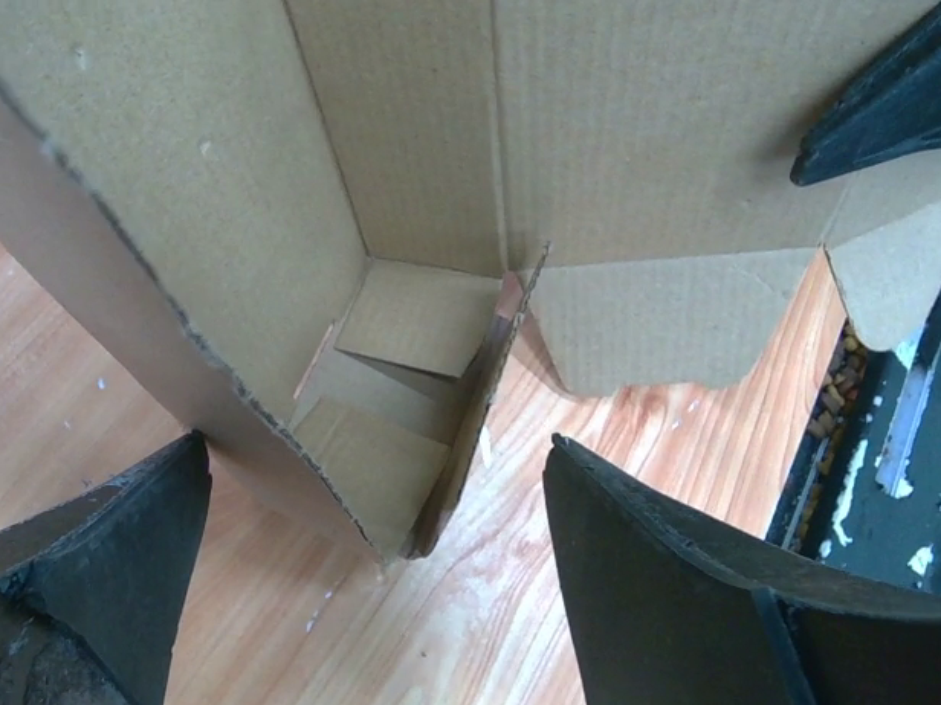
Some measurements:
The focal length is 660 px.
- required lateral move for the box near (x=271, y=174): left
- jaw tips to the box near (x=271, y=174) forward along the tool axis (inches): 2.3
